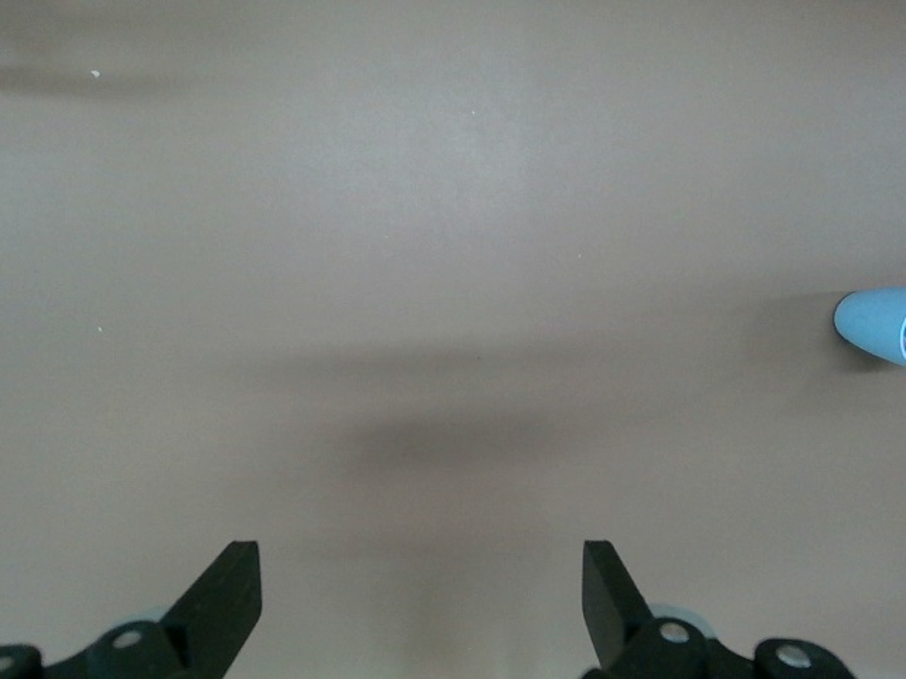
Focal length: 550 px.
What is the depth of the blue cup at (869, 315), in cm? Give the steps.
Actual span ≈ 6.2 cm
Edge pixels: (869, 290), (869, 352)
Span in pixels = 352 − 290 = 62 px
Distance = focal length × actual span / span in pixels = 550 × 6.2 / 62 = 55.0 cm
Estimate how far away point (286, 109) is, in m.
0.513
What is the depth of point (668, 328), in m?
0.568
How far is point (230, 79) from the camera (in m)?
0.507
